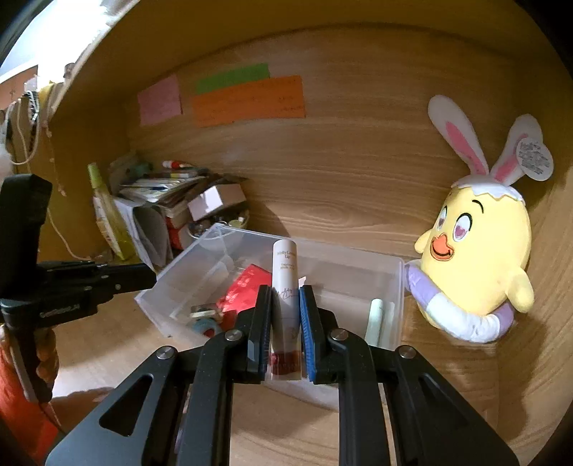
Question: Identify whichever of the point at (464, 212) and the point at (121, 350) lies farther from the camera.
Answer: the point at (121, 350)

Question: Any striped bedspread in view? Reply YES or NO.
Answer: NO

